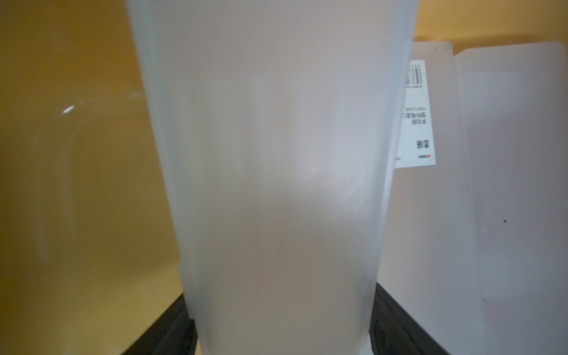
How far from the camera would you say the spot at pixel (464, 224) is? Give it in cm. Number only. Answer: 10.6
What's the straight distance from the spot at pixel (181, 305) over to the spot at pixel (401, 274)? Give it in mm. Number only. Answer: 105
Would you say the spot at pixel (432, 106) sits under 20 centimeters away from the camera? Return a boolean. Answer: True
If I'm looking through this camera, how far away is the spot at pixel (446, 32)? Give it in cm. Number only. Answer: 10.6
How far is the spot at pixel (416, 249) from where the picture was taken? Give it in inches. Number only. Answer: 4.1
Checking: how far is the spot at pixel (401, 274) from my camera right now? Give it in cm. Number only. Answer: 10.4
